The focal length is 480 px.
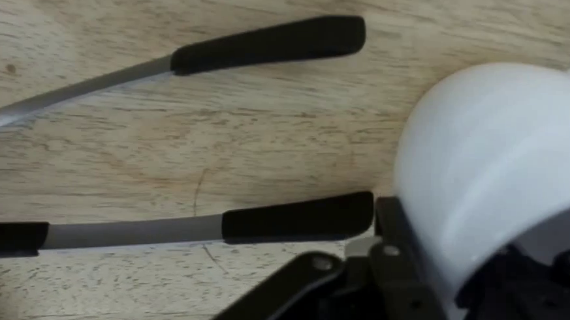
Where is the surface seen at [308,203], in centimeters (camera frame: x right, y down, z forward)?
(1.1, 2.0, 22.6)

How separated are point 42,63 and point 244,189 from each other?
9.5cm

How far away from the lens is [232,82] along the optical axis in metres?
0.20

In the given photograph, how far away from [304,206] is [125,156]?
8.2 cm

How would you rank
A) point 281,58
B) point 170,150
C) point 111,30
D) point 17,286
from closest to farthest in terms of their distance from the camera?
point 281,58, point 111,30, point 170,150, point 17,286

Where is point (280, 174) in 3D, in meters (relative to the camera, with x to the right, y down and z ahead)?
(-0.002, 0.007, 0.224)

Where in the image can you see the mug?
(538,127)

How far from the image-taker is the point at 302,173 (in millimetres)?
224

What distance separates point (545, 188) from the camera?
4.62 inches

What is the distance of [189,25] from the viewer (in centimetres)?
18.6

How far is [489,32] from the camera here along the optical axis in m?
0.19

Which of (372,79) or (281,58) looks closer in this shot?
(281,58)

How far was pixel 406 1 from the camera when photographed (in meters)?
0.18

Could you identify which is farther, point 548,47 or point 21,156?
point 21,156

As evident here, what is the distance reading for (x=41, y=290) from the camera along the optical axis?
0.26 m

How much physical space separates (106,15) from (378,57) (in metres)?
0.10

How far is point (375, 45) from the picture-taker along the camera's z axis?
0.19 metres

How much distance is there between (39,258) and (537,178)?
0.23 metres
